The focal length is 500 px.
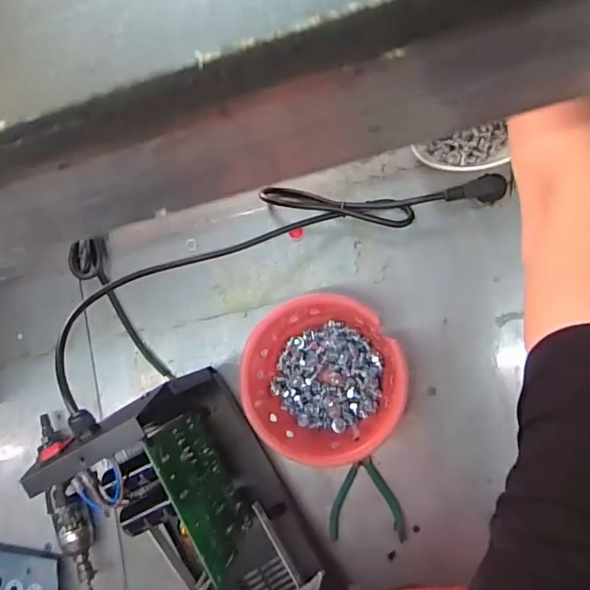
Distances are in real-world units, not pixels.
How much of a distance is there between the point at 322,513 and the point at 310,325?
0.225 m

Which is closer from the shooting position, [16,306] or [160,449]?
[160,449]

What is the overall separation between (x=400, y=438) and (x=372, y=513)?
0.092 metres

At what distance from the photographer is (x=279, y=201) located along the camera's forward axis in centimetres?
62.7

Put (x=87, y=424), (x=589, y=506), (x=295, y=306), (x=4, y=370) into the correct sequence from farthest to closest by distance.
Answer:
1. (x=4, y=370)
2. (x=295, y=306)
3. (x=87, y=424)
4. (x=589, y=506)

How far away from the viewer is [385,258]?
607 millimetres

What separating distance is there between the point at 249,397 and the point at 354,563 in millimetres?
233

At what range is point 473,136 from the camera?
56.3 centimetres

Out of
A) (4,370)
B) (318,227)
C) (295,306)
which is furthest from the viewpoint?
(4,370)

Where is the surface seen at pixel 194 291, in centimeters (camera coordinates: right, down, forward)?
(-13.3, -0.5, 65.7)

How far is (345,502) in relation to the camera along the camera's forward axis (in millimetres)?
591

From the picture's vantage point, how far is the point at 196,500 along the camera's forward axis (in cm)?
49.2

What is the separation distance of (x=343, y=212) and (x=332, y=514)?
361 mm

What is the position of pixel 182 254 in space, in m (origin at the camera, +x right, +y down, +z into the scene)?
(-0.150, -0.054, 0.662)

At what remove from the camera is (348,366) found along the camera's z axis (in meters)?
0.589

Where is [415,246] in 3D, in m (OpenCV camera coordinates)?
(0.145, -0.058, 0.600)

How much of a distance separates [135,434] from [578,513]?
0.342 meters

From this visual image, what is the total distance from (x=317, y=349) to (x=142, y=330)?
0.246m

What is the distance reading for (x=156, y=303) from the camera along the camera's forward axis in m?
0.669

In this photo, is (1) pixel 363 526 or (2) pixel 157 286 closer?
(1) pixel 363 526

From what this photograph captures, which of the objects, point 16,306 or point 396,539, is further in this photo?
point 16,306

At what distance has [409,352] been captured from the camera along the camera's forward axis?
1.922ft

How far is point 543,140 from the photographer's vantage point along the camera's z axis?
369mm
